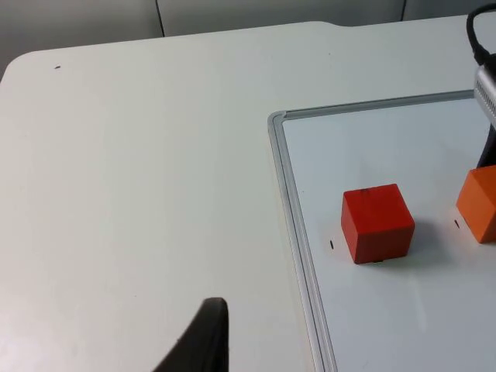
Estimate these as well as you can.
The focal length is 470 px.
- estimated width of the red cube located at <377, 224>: 6.8 cm.
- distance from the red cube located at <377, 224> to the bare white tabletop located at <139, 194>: 26.0 cm.
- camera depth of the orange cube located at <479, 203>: 44.2 cm.
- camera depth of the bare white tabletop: 52.6 cm.
